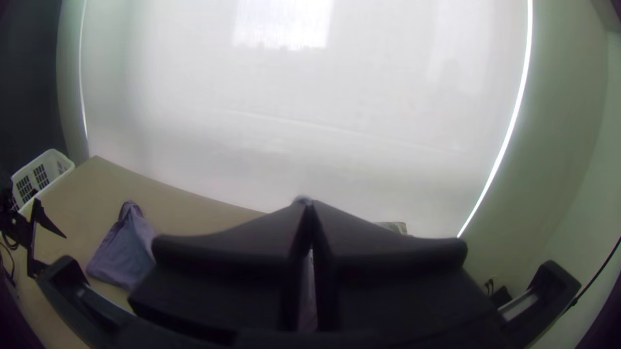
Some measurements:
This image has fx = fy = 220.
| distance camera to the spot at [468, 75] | 0.49 metres. |
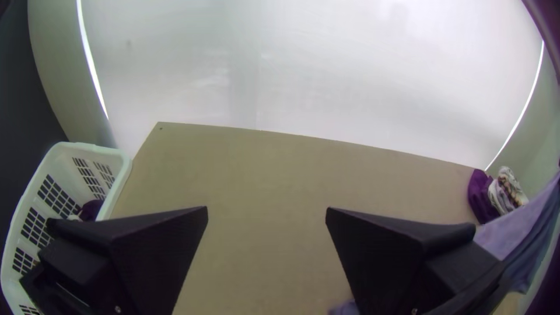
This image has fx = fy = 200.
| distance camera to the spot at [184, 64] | 0.46 metres. |
